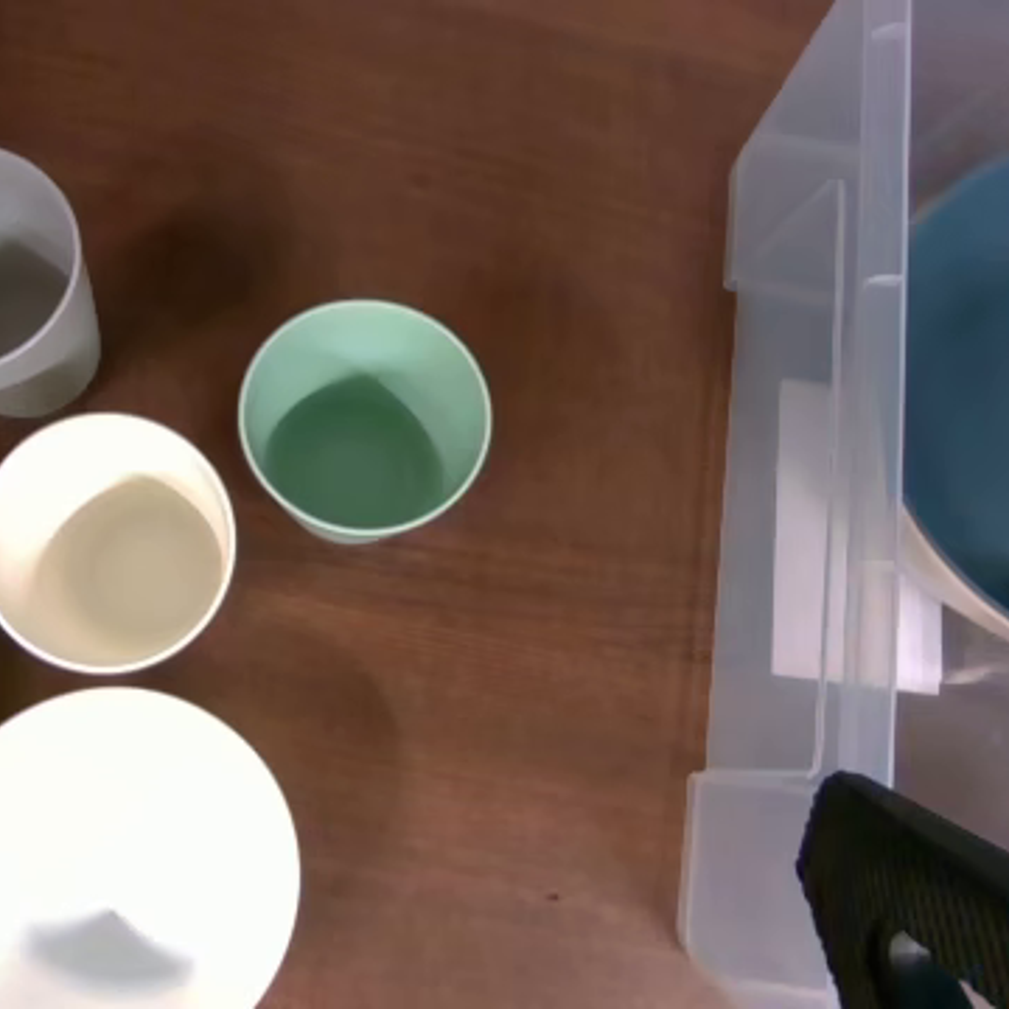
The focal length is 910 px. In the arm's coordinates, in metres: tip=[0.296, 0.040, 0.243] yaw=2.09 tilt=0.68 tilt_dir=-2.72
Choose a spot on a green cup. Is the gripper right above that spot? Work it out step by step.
Green cup: pixel (362, 390)
Where the gripper would land: (323, 745)
Offset right in the image ≈ 0.012 m
Offset up in the image ≈ 0.134 m
Image right, in the arm's axes = (cos(yaw), sin(yaw)) = (cos(2.09), sin(2.09)) = (-0.496, 0.868)
Image up, in the arm's axes = (-sin(yaw), cos(yaw)) = (-0.868, -0.496)
Move = offset right × image right + offset up × image up = 0.012 × (-0.496, 0.868) + 0.134 × (-0.868, -0.496) = (-0.122, -0.056) m
Goal = tip + move = (0.296, 0.040) + (-0.122, -0.056) = (0.174, -0.016) m
Distance to move = √((-0.122)² + (-0.056)²) = 0.134 m
Lined up (within 0.02 m)? 0.134 ≥ 0.02, so no
